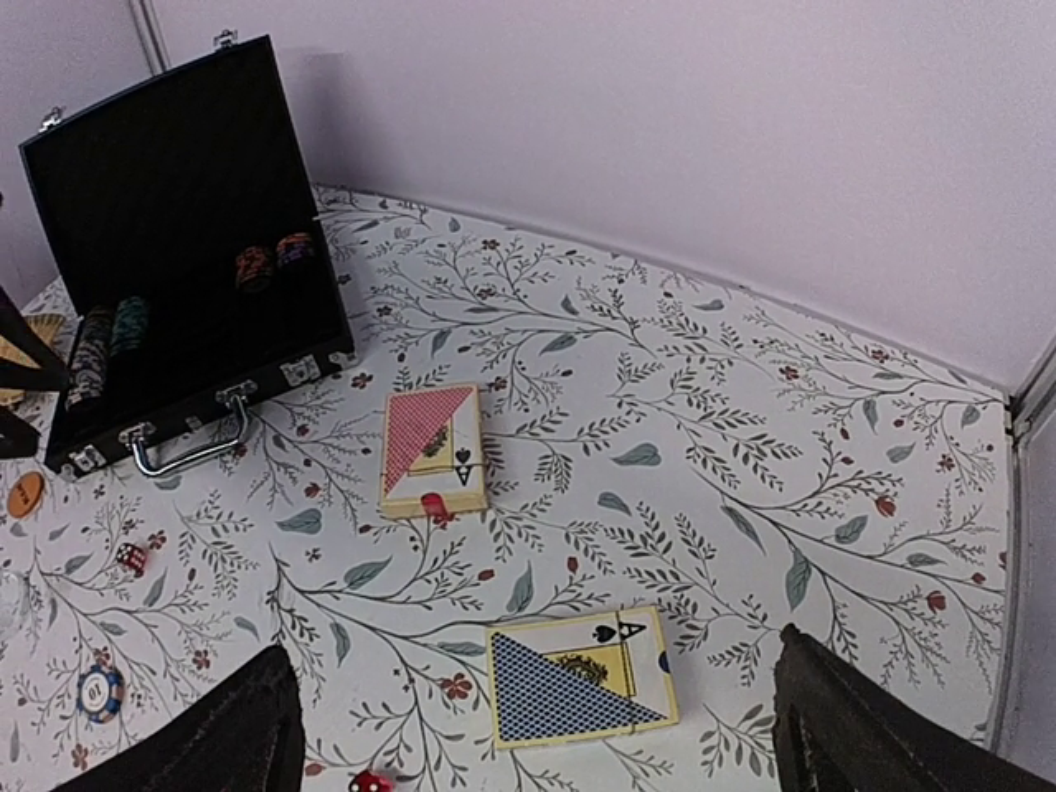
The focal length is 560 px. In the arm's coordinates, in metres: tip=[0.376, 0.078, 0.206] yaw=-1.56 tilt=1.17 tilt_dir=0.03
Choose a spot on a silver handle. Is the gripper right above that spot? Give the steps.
Silver handle: at (137, 444)
Spot straight below the gripper: (558, 761)
Gap right in the picture ≈ -0.323 m
Gap up in the picture ≈ 0.197 m
Picture right, in the arm's axes = (cos(yaw), sin(yaw)) = (cos(-1.56), sin(-1.56)) = (0.011, -1.000)
Picture up, in the arm's axes = (-sin(yaw), cos(yaw)) = (1.000, 0.011)
Move = gap right × picture right + gap up × picture up = -0.323 × (0.011, -1.000) + 0.197 × (1.000, 0.011) = (0.193, 0.325) m
Target = tip + move = (0.376, 0.078) + (0.193, 0.325) = (0.569, 0.403) m
Distance to move = √(0.193² + 0.325²) = 0.378 m
Lined up (within 0.02 m)? 0.378 ≥ 0.02, so no
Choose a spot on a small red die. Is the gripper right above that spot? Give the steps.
Small red die: at (129, 556)
Spot straight below the gripper: (558, 761)
Gap right in the picture ≈ -0.302 m
Gap up in the picture ≈ 0.107 m
Picture right, in the arm's axes = (cos(yaw), sin(yaw)) = (cos(-1.56), sin(-1.56)) = (0.011, -1.000)
Picture up, in the arm's axes = (-sin(yaw), cos(yaw)) = (1.000, 0.011)
Move = gap right × picture right + gap up × picture up = -0.302 × (0.011, -1.000) + 0.107 × (1.000, 0.011) = (0.104, 0.303) m
Target = tip + move = (0.376, 0.078) + (0.104, 0.303) = (0.480, 0.381) m
Distance to move = √(0.104² + 0.303²) = 0.320 m
Lined up (within 0.02 m)? 0.320 ≥ 0.02, so no
